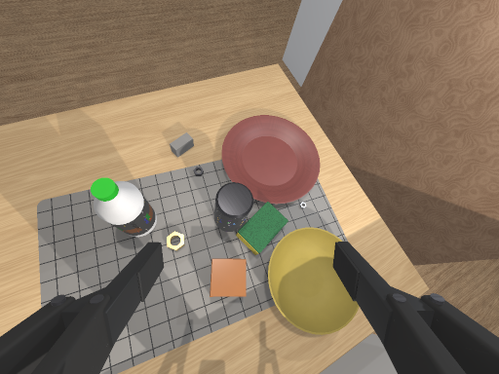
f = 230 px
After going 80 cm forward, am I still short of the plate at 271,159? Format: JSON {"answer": false}
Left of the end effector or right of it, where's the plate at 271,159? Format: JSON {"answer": "right"}
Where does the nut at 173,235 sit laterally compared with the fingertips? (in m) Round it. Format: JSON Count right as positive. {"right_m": -0.15}
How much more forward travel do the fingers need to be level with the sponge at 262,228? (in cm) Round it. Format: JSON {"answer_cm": 30}
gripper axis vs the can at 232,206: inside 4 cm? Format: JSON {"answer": false}
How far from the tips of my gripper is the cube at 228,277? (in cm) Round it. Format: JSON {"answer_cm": 28}
